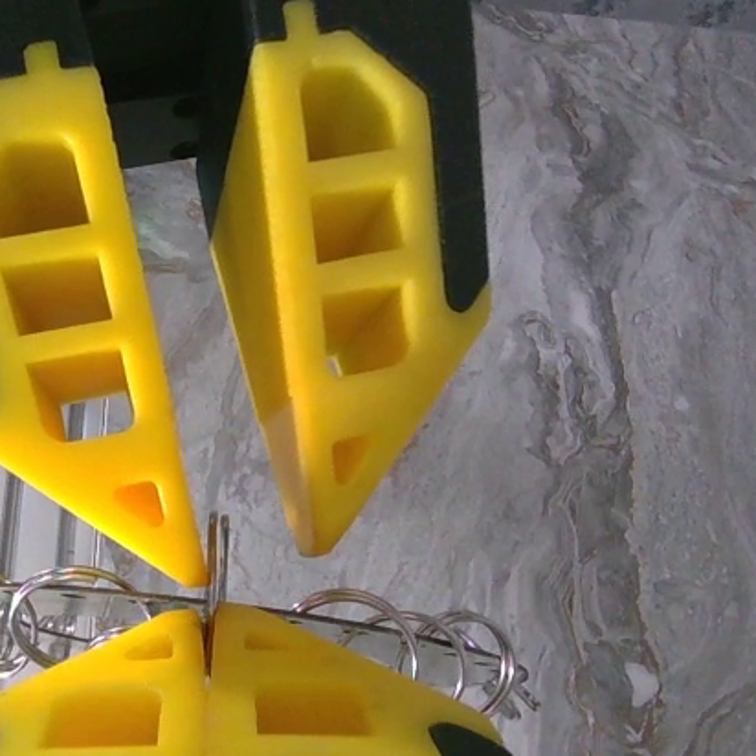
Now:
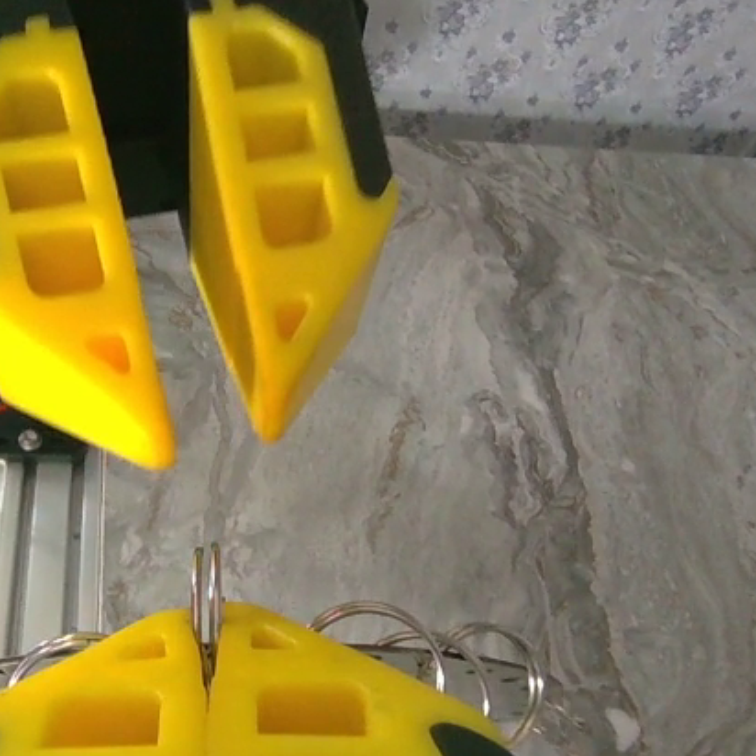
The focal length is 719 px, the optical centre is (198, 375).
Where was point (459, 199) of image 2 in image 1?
[526, 82]
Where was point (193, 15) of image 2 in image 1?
moved
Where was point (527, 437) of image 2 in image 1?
[574, 367]
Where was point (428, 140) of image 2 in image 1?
[496, 8]
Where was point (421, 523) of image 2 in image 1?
[449, 457]
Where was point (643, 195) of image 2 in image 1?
[740, 86]
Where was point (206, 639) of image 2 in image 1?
on the gripper
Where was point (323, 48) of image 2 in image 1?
moved
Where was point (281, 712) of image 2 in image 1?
on the gripper
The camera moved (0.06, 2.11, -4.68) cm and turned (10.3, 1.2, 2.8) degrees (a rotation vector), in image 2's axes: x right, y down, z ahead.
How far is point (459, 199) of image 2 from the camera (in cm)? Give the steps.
Same point in image 1: (526, 82)
Lens distortion: small
Without the rotation = (526, 82) rotated by (-10.3, -1.2, -2.8) degrees = (480, 212)
Disparity in x = 480 - 459 = 21 px
Pixels from centre = 480 - 198 = 282 px
Depth = (focal length * move right - pixels from centre * move ahead) / disparity = (719 * 0.06 - 282 * (-4.68)) / 21 = (43.14 - (-1319.76)) / 21 = 1362.9 / 21 = 64.9 cm
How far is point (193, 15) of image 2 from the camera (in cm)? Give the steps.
Same point in image 1: it moved, so can't triangulate
Estimated depth ~ 11.0 cm
